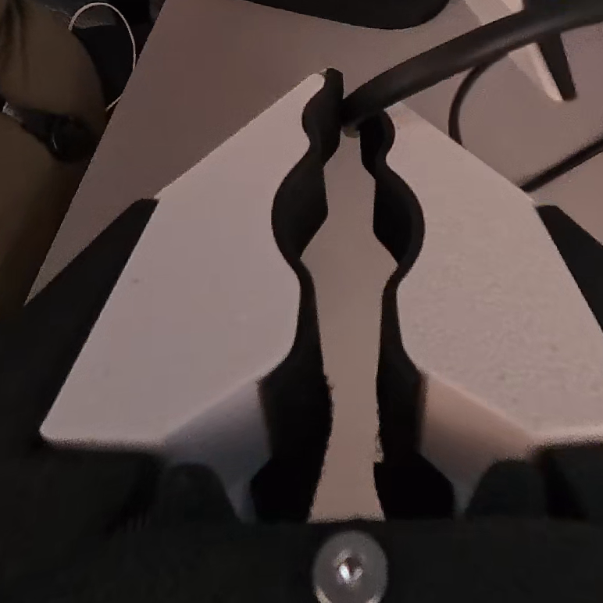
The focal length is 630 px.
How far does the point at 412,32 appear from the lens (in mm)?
382

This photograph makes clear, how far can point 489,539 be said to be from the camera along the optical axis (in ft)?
0.19

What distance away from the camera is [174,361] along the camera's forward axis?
78mm

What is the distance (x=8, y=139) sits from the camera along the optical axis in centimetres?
40.4

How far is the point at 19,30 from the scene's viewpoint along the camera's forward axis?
42.5 cm

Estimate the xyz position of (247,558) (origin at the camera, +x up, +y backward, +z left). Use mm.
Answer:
(-19, -59, 4)

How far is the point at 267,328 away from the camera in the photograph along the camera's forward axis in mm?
80

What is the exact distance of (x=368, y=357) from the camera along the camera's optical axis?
1.153ft

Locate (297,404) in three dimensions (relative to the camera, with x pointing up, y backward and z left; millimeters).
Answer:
(-10, -78, 0)

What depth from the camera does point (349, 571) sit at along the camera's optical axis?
0.197 feet

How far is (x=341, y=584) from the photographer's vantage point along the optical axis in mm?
61
